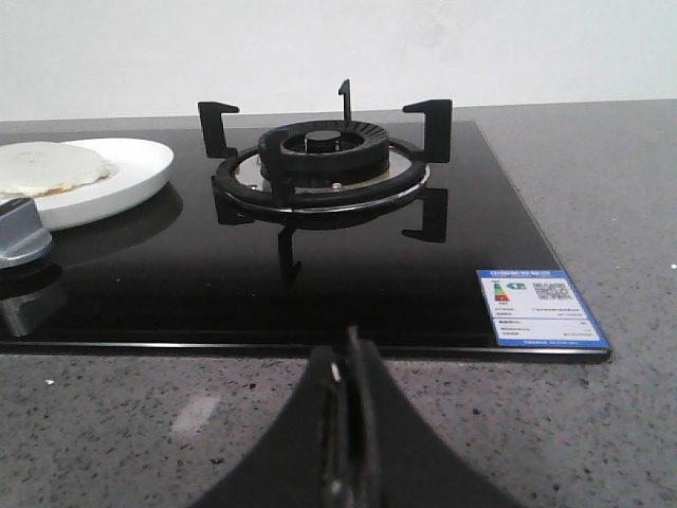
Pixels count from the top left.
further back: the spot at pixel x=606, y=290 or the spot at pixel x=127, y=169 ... the spot at pixel x=127, y=169
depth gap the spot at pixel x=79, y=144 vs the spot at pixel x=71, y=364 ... 25.7cm
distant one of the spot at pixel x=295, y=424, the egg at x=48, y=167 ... the egg at x=48, y=167
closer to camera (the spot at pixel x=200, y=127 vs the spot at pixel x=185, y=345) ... the spot at pixel x=185, y=345
